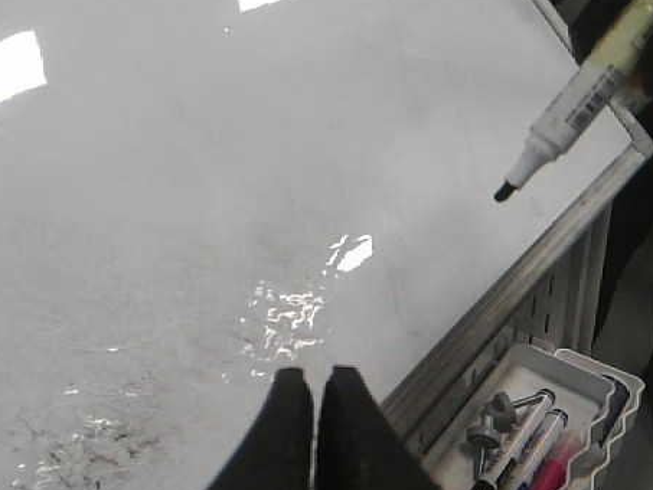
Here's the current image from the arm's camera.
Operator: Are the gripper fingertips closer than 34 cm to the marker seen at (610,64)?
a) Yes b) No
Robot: a) Yes
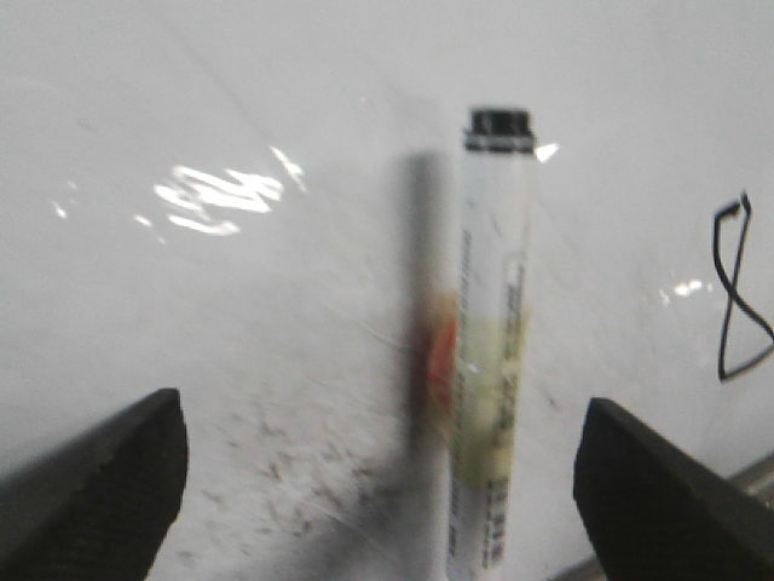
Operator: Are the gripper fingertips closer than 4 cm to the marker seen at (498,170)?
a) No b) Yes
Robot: a) No
